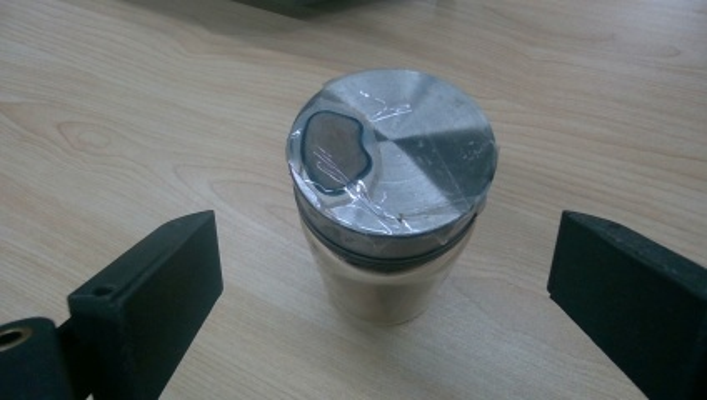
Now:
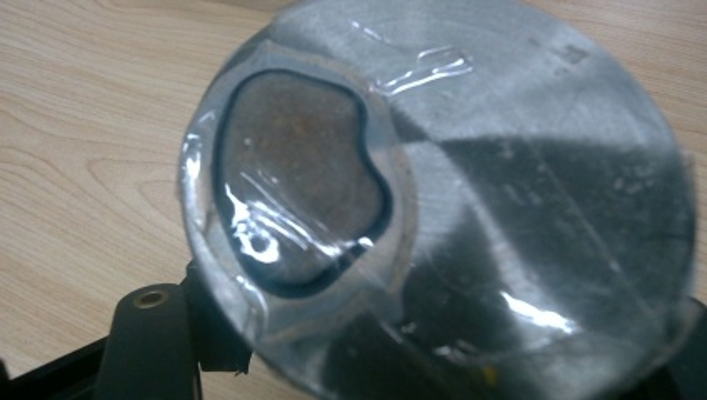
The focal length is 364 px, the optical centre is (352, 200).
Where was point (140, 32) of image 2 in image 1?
[209, 72]
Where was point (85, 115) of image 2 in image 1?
[171, 134]
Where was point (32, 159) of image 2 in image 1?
[135, 164]
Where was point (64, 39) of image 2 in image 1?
[154, 78]
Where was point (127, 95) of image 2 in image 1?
[200, 119]
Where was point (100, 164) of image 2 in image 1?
[183, 168]
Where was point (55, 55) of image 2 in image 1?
[148, 90]
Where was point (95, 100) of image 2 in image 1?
[178, 123]
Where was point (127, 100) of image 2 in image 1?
[200, 123]
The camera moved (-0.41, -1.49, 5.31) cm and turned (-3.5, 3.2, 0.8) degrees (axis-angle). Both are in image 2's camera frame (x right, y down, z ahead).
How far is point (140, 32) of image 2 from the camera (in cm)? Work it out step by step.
In image 1: (209, 72)
Lens distortion: small
With the camera's turn undone = (209, 72) rotated by (3.5, -3.2, -0.8) degrees = (179, 45)
Parallax in x = 179 - 140 = 39 px
Pixels from centre = 179 - 352 = -173 px
Depth = (focal length * move right - pixels from centre * move ahead) / parallax = (364 * (-0.41) - (-173) * 5.31) / 39 = (-149.24 - (-918.63)) / 39 = 769.39 / 39 = 19.7 cm
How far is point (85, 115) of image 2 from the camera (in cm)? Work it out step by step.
In image 1: (171, 134)
Lens distortion: small
With the camera's turn undone = (171, 134) rotated by (3.5, -3.2, -0.8) degrees = (141, 111)
Parallax in x = 141 - 85 = 56 px
Pixels from centre = 141 - 352 = -211 px
Depth = (focal length * move right - pixels from centre * move ahead) / parallax = (364 * (-0.41) - (-211) * 5.31) / 56 = (-149.24 - (-1120.41)) / 56 = 971.17 / 56 = 17.3 cm
